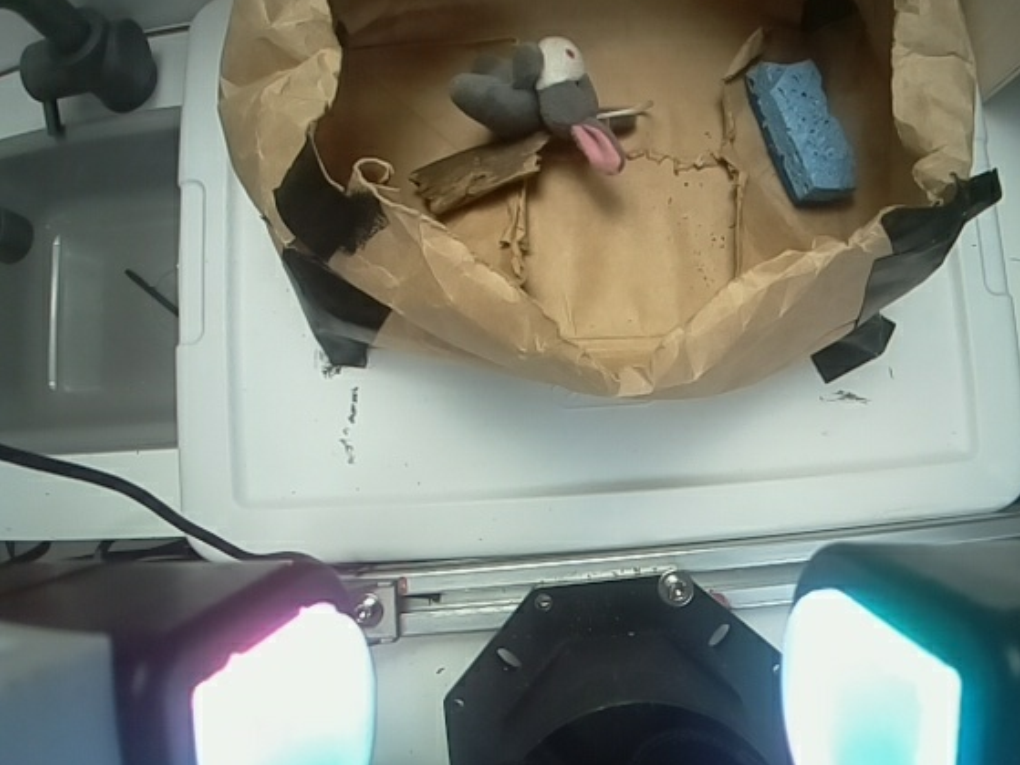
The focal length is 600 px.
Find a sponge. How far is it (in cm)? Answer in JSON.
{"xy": [807, 143], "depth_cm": 26.2}
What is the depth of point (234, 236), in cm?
28.6
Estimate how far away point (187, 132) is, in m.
0.291
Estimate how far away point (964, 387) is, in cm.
28.3
